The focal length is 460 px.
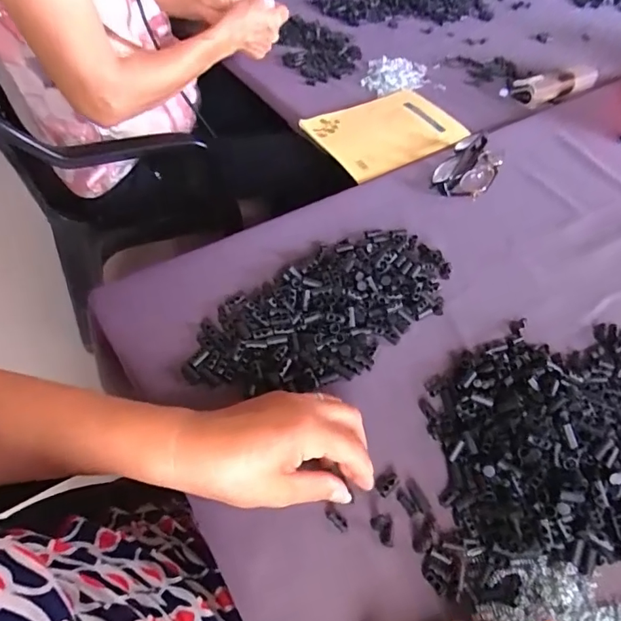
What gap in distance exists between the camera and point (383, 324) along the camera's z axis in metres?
0.428

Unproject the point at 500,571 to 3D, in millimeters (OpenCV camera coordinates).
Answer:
(131, 179, 315)

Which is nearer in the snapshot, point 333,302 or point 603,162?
point 333,302

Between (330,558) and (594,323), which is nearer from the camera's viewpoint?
(330,558)

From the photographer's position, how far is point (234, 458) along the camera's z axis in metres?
0.287

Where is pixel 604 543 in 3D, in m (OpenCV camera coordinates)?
(0.210, 0.166, 0.328)

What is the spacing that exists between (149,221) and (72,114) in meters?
0.200

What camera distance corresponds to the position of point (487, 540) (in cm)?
32.8

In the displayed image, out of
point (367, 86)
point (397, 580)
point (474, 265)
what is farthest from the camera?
point (367, 86)

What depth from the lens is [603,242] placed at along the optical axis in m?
0.531

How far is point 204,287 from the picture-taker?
1.436 feet

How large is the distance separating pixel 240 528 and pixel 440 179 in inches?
17.67

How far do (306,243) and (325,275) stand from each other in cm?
6.4

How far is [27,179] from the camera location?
0.701 m

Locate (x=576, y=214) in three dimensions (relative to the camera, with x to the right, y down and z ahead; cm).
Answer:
(32.6, -11.8, 56.4)

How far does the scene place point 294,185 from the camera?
0.812 m

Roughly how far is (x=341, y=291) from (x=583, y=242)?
0.312m

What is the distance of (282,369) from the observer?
0.381 metres

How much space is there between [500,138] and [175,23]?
566 millimetres

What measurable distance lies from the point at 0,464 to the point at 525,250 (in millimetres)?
515

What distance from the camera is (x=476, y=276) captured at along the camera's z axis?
0.482m

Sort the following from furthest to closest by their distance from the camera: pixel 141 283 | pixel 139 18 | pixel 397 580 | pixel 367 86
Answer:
pixel 367 86
pixel 139 18
pixel 141 283
pixel 397 580

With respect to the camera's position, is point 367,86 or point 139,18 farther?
point 367,86
